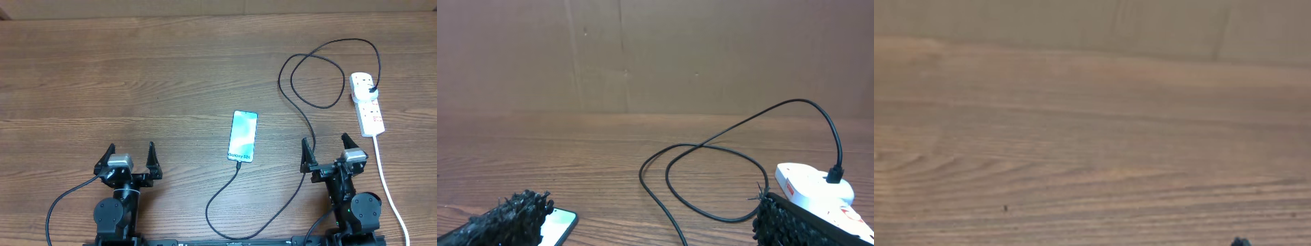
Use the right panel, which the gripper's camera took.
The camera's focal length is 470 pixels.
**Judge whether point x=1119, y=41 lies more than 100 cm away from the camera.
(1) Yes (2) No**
2

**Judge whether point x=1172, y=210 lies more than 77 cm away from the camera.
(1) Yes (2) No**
2

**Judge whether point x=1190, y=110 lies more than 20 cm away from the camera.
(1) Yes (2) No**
1

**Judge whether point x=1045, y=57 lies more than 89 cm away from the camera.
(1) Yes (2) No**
2

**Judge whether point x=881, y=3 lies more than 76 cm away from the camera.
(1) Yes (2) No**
2

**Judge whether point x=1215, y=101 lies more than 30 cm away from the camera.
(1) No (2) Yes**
2

